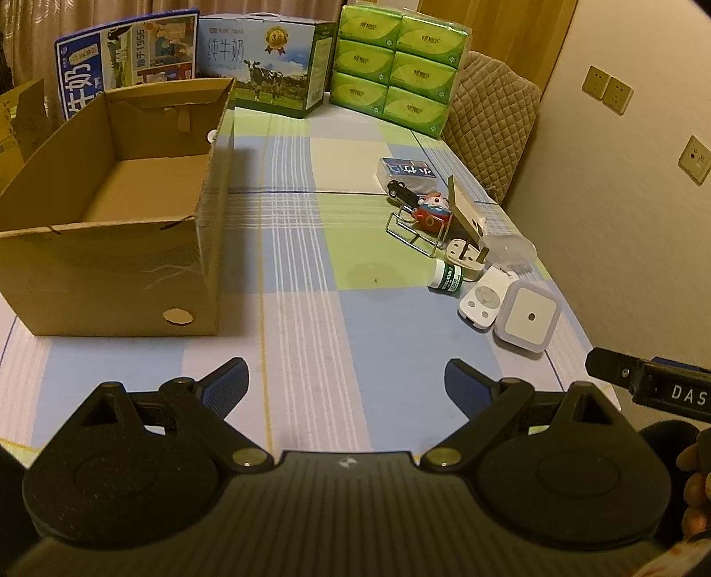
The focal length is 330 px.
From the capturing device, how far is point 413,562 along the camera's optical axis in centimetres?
3.5

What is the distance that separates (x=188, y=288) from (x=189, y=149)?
1.105 ft

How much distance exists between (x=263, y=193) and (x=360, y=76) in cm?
39.9

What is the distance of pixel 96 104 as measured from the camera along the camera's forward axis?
314mm

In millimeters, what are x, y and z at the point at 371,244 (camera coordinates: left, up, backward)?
(-29, 43, -390)

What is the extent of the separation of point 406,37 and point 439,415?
0.65m

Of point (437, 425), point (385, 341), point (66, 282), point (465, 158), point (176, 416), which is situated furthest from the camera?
point (465, 158)

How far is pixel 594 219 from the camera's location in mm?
735

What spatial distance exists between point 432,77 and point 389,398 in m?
0.60

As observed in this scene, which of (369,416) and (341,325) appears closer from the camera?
(369,416)

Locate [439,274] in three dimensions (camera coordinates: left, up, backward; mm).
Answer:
(-97, 7, -338)

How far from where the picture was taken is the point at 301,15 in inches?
45.25

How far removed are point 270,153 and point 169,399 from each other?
1.584 feet

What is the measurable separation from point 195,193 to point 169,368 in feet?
0.82

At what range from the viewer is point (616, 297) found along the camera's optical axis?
2.225 feet

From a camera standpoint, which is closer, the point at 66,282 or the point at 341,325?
the point at 66,282

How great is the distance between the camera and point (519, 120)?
811 mm

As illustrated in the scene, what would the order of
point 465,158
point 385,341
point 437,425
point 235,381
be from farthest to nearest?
point 465,158, point 385,341, point 437,425, point 235,381

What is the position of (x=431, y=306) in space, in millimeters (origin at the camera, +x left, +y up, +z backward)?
(-88, -26, -341)

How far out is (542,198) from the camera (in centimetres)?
91.8

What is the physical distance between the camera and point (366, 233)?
403 mm

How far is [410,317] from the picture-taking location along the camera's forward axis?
1.074 feet

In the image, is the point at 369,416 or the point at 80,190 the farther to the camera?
the point at 80,190
